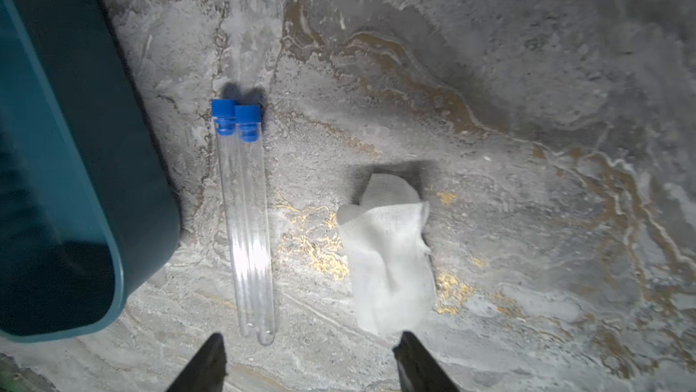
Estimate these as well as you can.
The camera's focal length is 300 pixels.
remaining stroke from the fingertips to the cloth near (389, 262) ... 62 millimeters
fingertip-to-tubes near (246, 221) lateral offset ... left 48 millimeters
the tubes forward distance from tips along the approach axis ... 107 millimeters
lateral gap from the fingertips to the cloth ... right 39 millimeters
